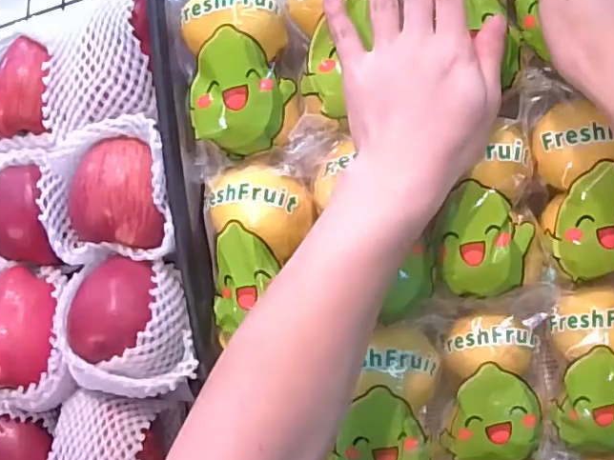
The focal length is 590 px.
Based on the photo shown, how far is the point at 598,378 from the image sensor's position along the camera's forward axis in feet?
1.123

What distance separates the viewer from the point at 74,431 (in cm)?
36.6

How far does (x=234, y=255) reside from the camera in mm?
378

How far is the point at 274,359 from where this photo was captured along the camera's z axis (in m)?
0.267

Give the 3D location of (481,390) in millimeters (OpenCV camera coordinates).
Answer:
(114, 107, 367)

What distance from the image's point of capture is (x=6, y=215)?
0.395m

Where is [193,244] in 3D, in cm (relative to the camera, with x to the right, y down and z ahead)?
(-7.7, 0.9, 38.9)

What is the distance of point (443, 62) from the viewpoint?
12.65 inches

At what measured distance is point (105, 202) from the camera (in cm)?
37.1

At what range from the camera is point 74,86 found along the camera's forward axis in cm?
37.9

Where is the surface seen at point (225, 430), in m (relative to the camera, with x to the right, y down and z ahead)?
(-0.039, 0.089, 0.251)

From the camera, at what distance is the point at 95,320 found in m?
0.359

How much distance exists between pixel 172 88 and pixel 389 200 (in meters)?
0.175
